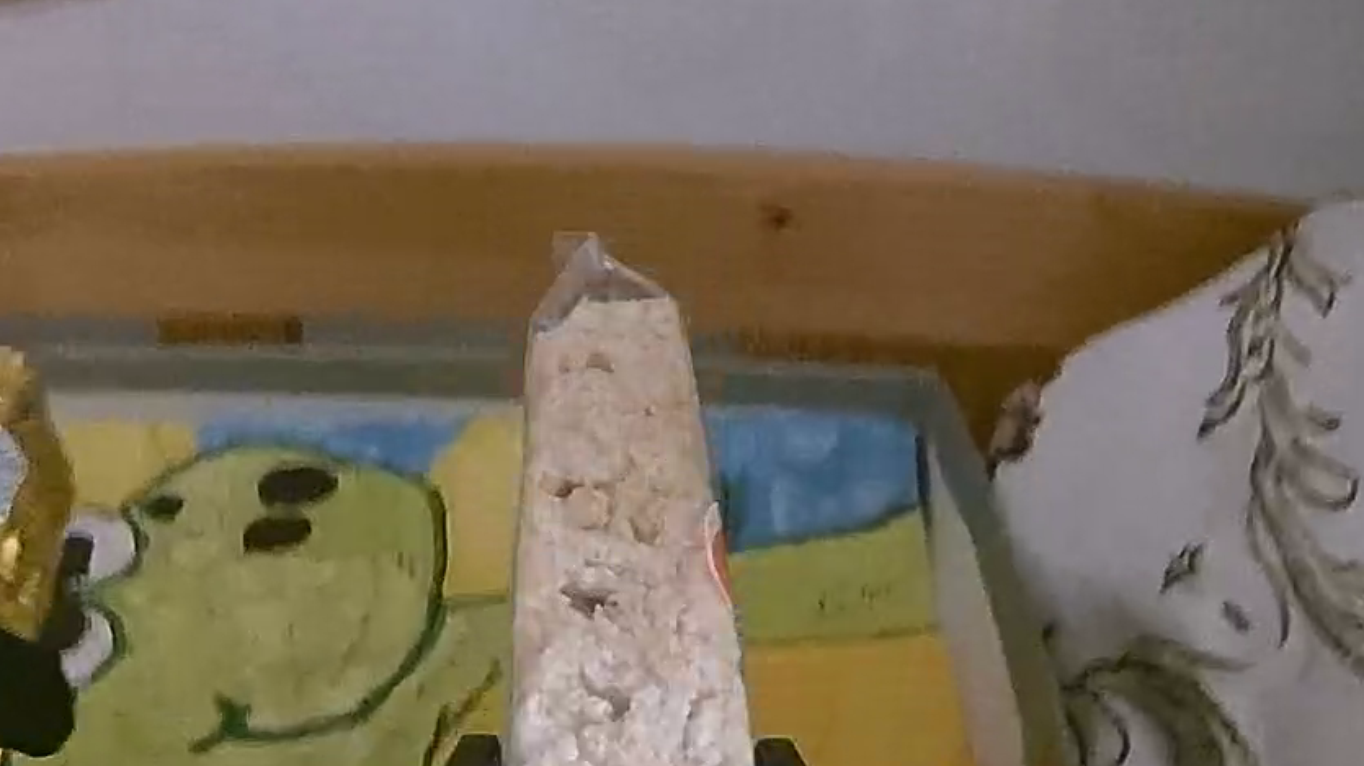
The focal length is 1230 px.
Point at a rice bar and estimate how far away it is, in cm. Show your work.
Location: (624, 593)
Endpoints: (511, 662), (741, 666)
Size in the image = sqrt((741 - 511)^2 + (666 - 662)^2) = 230 px
Real size ≈ 2.7 cm
Depth = focal length * real size / size in the image = 1230 * 2.7 / 230 = 14.4 cm
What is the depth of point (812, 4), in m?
0.41
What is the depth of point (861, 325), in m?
0.37
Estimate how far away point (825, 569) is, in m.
0.31
